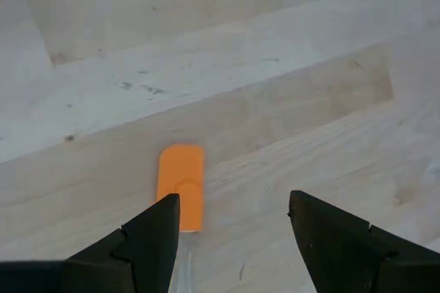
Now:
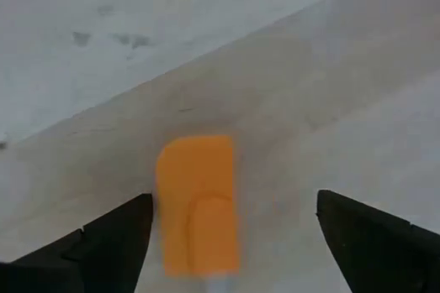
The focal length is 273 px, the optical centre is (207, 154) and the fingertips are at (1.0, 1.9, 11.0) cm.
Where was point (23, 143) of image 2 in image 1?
[83, 139]
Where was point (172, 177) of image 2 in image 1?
[167, 167]
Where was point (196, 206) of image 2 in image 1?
[180, 187]
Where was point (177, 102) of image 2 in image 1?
[173, 126]
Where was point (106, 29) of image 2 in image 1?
[141, 82]
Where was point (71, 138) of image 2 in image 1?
[111, 139]
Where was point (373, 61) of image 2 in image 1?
[284, 117]
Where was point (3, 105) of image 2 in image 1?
[76, 115]
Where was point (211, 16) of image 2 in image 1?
[200, 82]
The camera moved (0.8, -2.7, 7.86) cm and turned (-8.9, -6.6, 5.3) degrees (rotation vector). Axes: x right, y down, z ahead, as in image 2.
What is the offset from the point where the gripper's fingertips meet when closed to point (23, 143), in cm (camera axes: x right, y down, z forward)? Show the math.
Same point in image 1: (83, 139)
Lens distortion: small
With the camera's turn undone = (83, 139) rotated by (8.9, 6.6, -5.3) degrees = (115, 107)
Parallax in x = 115 - 23 = 92 px
Pixels from centre = 115 - 207 = -92 px
Depth = (focal length · move right - pixels from centre · move ahead) / parallax = (273 · 0.8 - (-92) · 7.86) / 92 = (218.4 - (-723.12)) / 92 = 941.52 / 92 = 10.2 cm
Right of the camera = (x - centre x) · depth / focal length = (23 - 207) · 10.2 / 273 = -6.9 cm
Down from the camera = (y - centre y) · depth / focal length = (143 - 154) · 10.2 / 273 = -0.4 cm
Offset = (right, down, depth) - fingertips = (-6.9, -0.4, 10.2) - (1.0, 1.9, 11.0) = (-7.9, -2.3, -0.8) cm
Is that point where the fingertips would close? no
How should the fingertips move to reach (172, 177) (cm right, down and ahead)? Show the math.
Same point in image 1: (167, 167)
Lens distortion: small
With the camera's turn undone = (167, 167) rotated by (8.9, 6.6, -5.3) degrees = (198, 127)
Parallax in y = 127 - 177 = -50 px
Pixels from centre = 127 - 154 = -27 px
Depth = (focal length · move down - pixels from centre · move ahead) / parallax = (273 · (-2.7) - (-27) · 7.86) / (-50) = (-737.1 - (-212.22)) / (-50) = -524.88 / (-50) = 10.5 cm
Right of the camera = (x - centre x) · depth / focal length = (172 - 207) · 10.5 / 273 = -1.3 cm
Down from the camera = (y - centre y) · depth / focal length = (177 - 154) · 10.5 / 273 = 0.9 cm
Offset = (right, down, depth) - fingertips = (-1.3, 0.9, 10.5) - (1.0, 1.9, 11.0) = (-2.3, -1.0, -0.5) cm
Is that point where the fingertips would close? maybe
